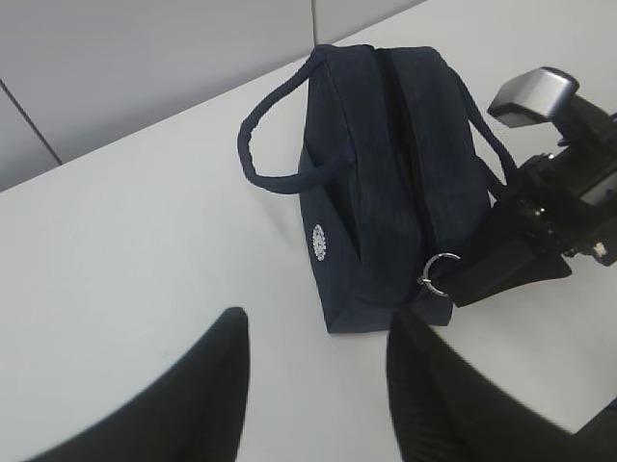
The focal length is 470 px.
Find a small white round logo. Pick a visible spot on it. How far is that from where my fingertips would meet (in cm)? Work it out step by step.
Where the fingertips would meet: at (317, 340), depth ~ 12.0 cm
Small white round logo: at (318, 231), depth ~ 44.4 cm
Forward = object depth - fingertip depth = 44.4 - 12.0 = 32.4 cm
Right of the fingertips ~ 0.7 cm
Down from the fingertips ~ -1.7 cm
Straight-line distance = sqrt(forward**2 + right**2 + down**2) = sqrt(32.4**2 + 0.7**2 + (-1.7)**2) = 32.5 cm
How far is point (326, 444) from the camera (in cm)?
38.8
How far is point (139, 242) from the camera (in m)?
0.518
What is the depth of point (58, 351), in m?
0.452
